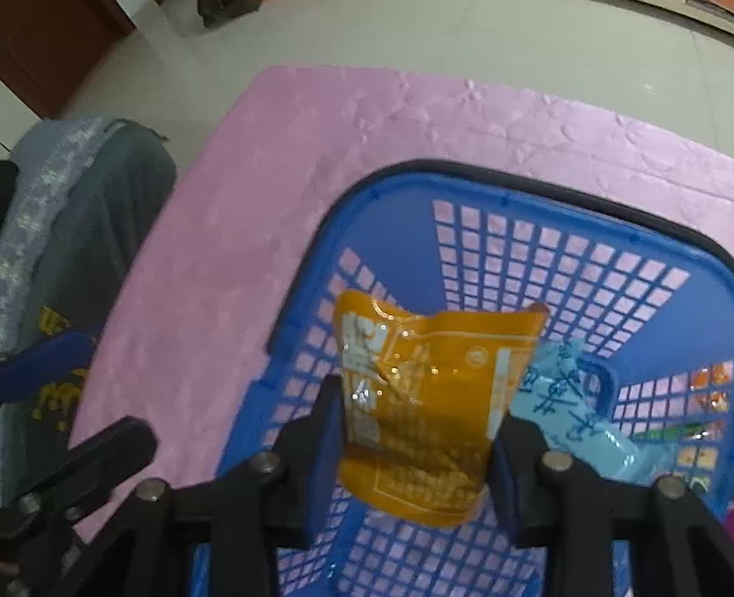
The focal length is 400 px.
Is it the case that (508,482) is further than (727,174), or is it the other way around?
(727,174)

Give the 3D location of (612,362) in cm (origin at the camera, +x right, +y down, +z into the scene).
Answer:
(14.5, 4.0, 20.1)

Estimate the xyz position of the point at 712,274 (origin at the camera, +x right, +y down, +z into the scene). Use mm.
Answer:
(127, -8, 105)

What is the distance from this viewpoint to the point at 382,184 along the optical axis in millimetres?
151

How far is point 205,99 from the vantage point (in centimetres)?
119.6

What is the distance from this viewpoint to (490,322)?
8.9cm

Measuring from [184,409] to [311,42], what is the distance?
4.163 feet

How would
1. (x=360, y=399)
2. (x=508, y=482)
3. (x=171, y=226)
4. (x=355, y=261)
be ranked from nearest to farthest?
(x=508, y=482)
(x=360, y=399)
(x=355, y=261)
(x=171, y=226)

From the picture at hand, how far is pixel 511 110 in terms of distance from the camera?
0.296 meters

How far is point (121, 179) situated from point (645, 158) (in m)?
0.687

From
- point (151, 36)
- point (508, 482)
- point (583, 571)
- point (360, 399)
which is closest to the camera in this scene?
point (583, 571)

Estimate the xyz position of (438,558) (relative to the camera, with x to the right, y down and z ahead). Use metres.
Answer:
(0.040, 0.163, 0.206)

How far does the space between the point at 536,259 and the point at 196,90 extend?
4.923 ft

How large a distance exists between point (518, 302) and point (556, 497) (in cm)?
14.7

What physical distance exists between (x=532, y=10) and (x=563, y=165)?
109.4cm

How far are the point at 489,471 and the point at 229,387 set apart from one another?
0.238m

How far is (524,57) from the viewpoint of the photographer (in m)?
0.863

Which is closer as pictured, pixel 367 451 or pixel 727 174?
pixel 367 451

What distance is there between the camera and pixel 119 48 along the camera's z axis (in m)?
1.833

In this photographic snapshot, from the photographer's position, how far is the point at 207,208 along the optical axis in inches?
13.82

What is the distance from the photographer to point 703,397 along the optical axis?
0.112 meters

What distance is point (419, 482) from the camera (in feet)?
0.320

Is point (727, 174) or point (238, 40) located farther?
point (238, 40)
